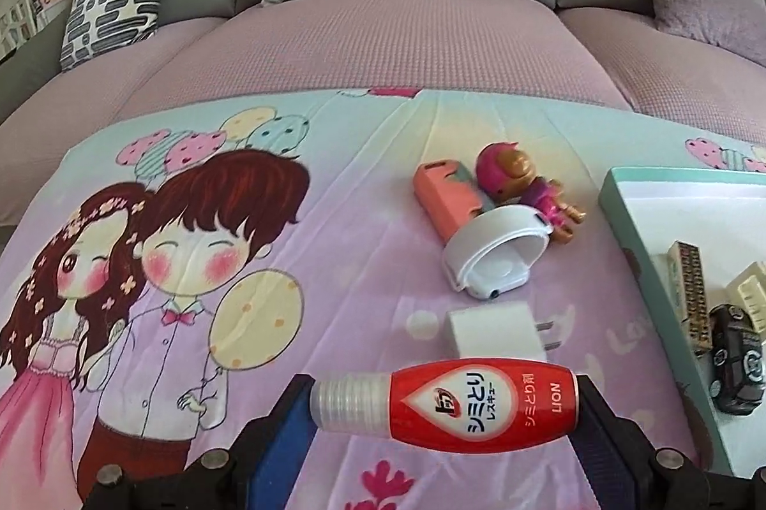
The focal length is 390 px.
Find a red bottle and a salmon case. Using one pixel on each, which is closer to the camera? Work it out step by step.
Red bottle: pixel (445, 407), depth ≈ 9.8 cm
Salmon case: pixel (440, 197), depth ≈ 24.3 cm
Depths: 9.8 < 24.3
Answer: red bottle
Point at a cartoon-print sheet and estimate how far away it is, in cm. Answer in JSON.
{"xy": [344, 287], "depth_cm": 22.4}
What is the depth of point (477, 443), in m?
0.10
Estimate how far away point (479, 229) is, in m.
0.20
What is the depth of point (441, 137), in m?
0.30
